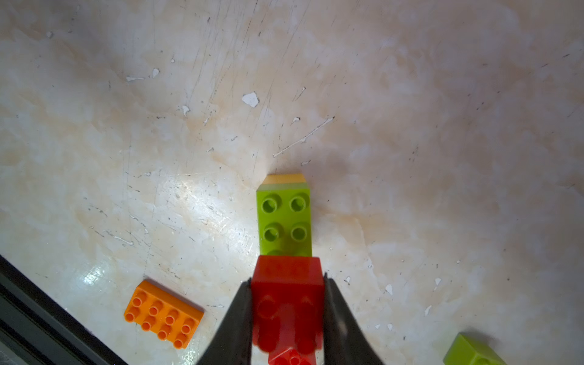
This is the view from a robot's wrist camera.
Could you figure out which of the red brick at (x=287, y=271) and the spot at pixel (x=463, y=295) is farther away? the spot at pixel (x=463, y=295)
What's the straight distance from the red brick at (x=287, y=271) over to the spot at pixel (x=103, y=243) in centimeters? 19.4 cm
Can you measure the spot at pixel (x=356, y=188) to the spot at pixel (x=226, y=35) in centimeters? 15.7 cm
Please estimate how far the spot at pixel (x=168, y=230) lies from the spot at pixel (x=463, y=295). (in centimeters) 27.3 cm
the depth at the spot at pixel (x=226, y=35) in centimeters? 16.2 cm
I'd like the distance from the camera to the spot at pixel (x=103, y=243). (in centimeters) 18.7 cm
